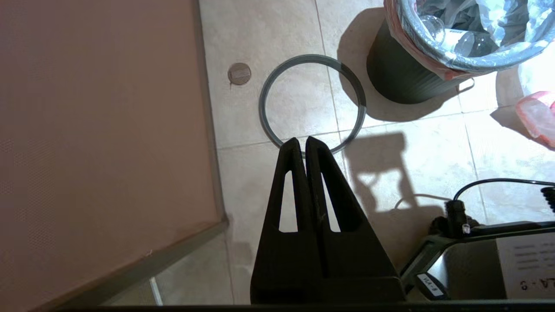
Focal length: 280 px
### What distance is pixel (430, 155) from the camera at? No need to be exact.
68 cm.

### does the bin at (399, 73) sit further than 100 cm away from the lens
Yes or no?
No.

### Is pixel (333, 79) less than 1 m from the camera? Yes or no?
Yes.

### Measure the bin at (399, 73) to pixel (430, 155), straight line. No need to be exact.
23 cm.

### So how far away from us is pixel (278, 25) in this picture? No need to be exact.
74 cm.

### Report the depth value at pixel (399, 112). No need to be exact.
69 cm.

